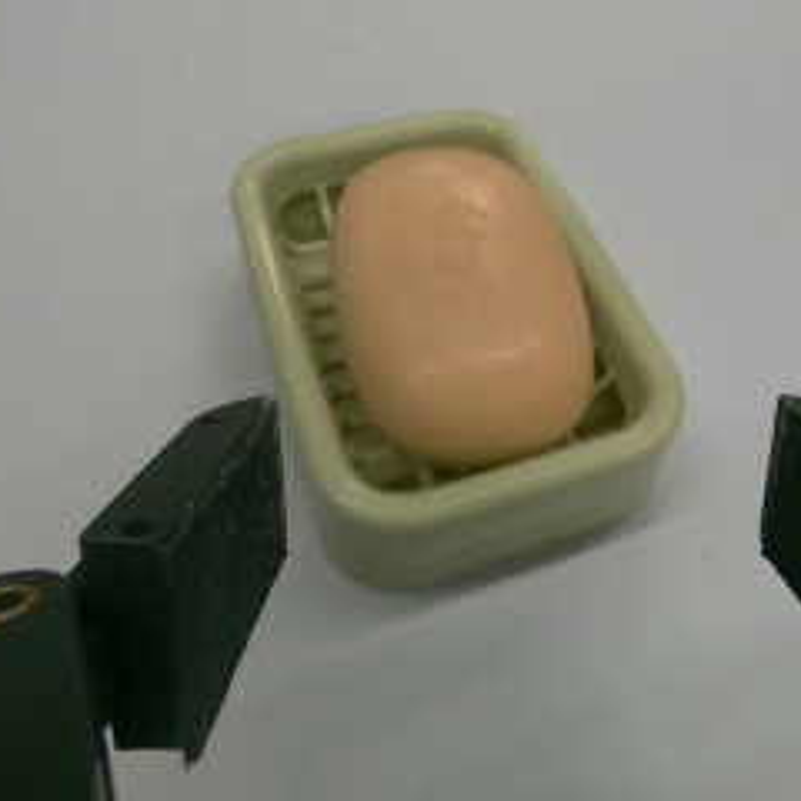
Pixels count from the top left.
Is the peach-coloured soap bar small enough across to fit a 30 millimetres opening? (Y/N)
N
What's the depth of the pale green soap dish in this frame? Report lengths in mm. Leave out the unit.
143
will need to grip the pale green soap dish, how wide is it
Report lengths in mm. Leave out the unit.
83
What distance is there between the peach-coloured soap bar @ (458, 302) and the pale green soap dish @ (418, 525)? Report lengths in mm. Leave out the unit.
48
How far off is the peach-coloured soap bar from whoever took this picture? Report lengths in mm. Leave out the unit.
155
